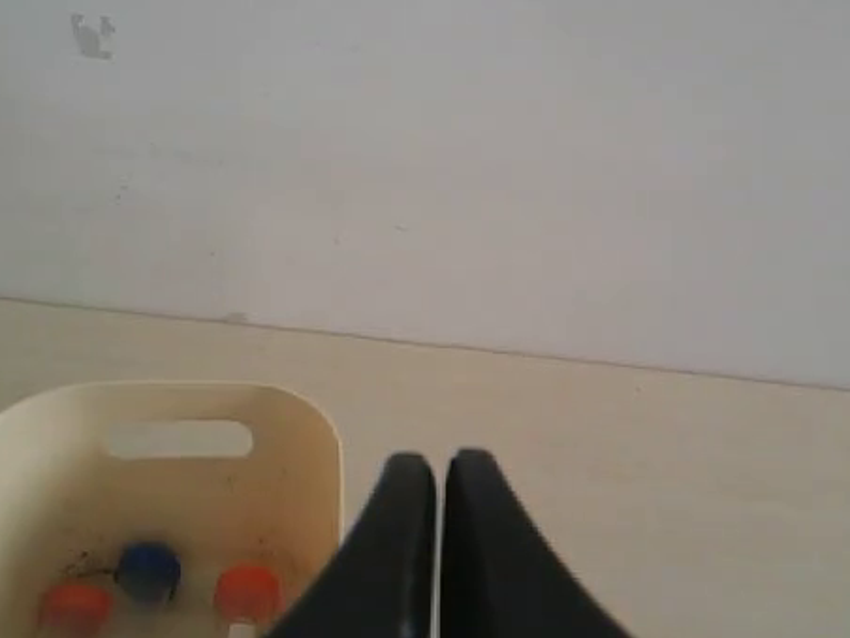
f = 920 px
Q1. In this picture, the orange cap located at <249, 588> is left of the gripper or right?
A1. left

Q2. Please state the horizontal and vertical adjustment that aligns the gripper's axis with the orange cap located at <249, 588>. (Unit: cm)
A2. 10.7 cm left; 27.6 cm down

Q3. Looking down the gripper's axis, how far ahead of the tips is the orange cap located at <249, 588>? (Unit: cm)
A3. 32.3 cm

